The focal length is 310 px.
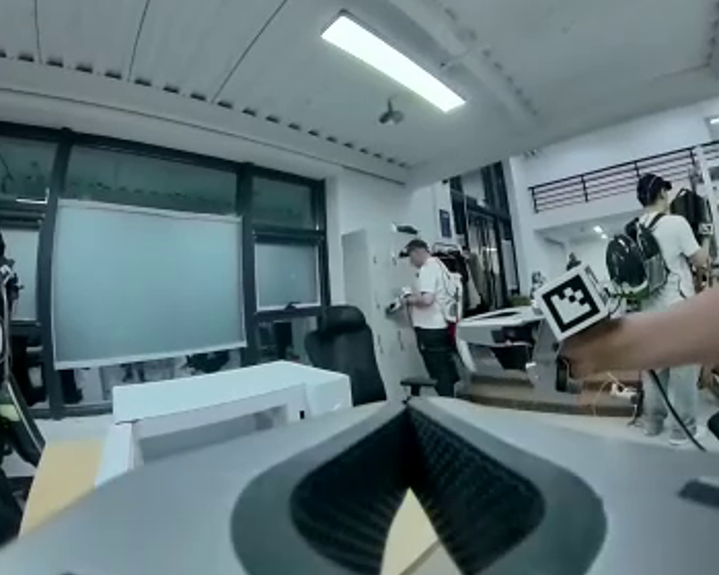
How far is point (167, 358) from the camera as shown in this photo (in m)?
2.55

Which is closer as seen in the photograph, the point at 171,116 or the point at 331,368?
the point at 331,368

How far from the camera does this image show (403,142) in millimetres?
3346

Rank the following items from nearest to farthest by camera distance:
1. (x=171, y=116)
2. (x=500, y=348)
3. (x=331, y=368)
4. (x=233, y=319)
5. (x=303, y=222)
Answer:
(x=500, y=348), (x=331, y=368), (x=171, y=116), (x=233, y=319), (x=303, y=222)

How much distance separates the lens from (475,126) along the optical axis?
296.3cm

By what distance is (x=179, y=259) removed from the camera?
2.65 meters

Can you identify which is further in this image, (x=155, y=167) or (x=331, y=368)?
(x=155, y=167)

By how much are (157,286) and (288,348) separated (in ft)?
4.61

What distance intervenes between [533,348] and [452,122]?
322.9cm

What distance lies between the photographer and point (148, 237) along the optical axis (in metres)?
2.47

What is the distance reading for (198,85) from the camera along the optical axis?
6.836ft

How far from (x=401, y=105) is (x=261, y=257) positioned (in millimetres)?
2056

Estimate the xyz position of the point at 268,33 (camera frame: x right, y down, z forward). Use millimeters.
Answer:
(-670, -1645, 1649)

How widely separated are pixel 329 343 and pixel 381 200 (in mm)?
2492

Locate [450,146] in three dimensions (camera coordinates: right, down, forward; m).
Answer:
(1.113, -1.753, 3.474)

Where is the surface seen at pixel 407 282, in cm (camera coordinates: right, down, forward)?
(53.4, -5.2, 341.7)

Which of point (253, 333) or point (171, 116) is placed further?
point (253, 333)

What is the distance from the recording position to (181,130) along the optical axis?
2278 mm

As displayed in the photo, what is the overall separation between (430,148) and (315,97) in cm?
169.7

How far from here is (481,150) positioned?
3247 mm

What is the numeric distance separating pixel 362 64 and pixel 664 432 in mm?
3406

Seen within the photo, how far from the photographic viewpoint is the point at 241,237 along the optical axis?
302.8cm

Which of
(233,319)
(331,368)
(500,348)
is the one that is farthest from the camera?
(233,319)
